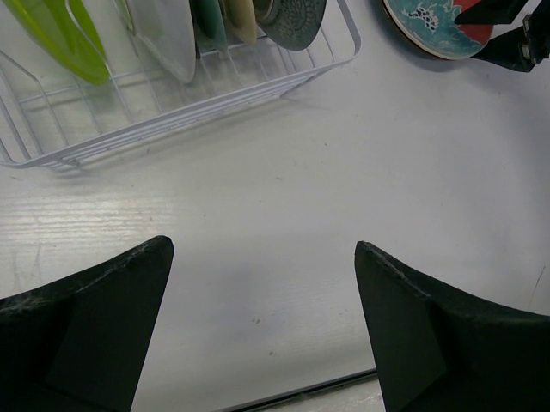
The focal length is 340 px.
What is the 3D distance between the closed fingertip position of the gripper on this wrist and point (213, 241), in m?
0.21

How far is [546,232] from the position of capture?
553mm

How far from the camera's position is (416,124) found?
471 millimetres

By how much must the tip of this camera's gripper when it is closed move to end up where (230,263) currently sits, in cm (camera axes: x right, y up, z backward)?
(-4.1, -4.2, -21.1)

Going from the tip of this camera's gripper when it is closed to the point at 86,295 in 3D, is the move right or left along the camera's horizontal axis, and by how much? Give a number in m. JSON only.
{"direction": "left", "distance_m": 0.042}

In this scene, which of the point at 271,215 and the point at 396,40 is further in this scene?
the point at 396,40

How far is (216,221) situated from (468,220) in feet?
1.21

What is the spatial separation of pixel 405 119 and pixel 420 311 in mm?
435

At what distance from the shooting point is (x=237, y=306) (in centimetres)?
35.9

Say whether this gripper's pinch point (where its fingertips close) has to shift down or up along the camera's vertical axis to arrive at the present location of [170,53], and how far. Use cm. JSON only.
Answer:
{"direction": "up", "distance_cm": 12.7}

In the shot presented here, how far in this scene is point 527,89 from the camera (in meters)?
0.57

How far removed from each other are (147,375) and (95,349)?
27.3 cm

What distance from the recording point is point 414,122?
0.47m

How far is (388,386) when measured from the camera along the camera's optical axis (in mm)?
104

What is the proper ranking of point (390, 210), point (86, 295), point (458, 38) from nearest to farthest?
point (86, 295) < point (390, 210) < point (458, 38)

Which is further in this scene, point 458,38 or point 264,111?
point 458,38

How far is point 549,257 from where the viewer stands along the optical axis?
1.802 feet

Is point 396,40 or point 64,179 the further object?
point 396,40

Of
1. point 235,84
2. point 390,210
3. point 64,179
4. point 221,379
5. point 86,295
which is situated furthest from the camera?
point 390,210

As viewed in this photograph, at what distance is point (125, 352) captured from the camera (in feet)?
0.35

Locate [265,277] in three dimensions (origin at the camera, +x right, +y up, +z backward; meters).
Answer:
(-0.011, -0.076, -0.373)

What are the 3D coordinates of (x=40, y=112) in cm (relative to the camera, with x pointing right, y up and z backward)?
(-21.7, 9.0, -30.9)

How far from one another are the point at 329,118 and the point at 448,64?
23.5 centimetres

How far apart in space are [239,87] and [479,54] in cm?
37.2

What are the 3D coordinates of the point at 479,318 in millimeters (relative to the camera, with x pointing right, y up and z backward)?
(39, -21, -64)

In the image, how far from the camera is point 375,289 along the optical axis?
11.7 cm

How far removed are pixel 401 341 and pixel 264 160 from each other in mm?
308
